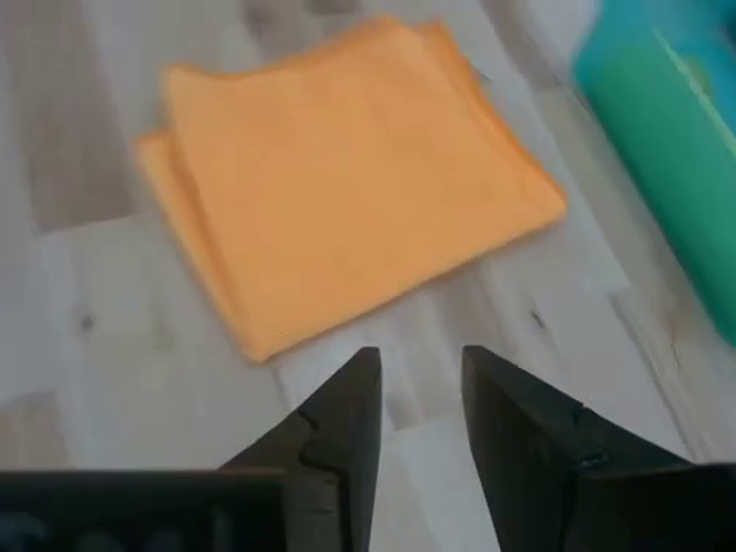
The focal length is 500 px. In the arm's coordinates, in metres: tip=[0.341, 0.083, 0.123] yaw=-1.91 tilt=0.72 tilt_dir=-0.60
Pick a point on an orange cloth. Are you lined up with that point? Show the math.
Orange cloth: at (345, 175)
Where the gripper would land if lowered straight down: (330, 410)
Error right in the picture ≈ 0.003 m
Error up in the picture ≈ 0.124 m
Picture right, in the arm's axes = (cos(yaw), sin(yaw)) = (cos(-1.91), sin(-1.91)) = (-0.333, -0.943)
Picture up, in the arm's axes = (-sin(yaw), cos(yaw)) = (0.943, -0.333)
Move = error right · picture right + error up · picture up = 0.003 · (-0.333, -0.943) + 0.124 · (0.943, -0.333) = (0.116, -0.044) m
Goal = tip + move = (0.341, 0.083) + (0.116, -0.044) = (0.457, 0.039) m
Length of the move = √(0.116² + (-0.044)²) = 0.124 m
Lined up (within 0.02 m)? 0.124 ≥ 0.02, so no
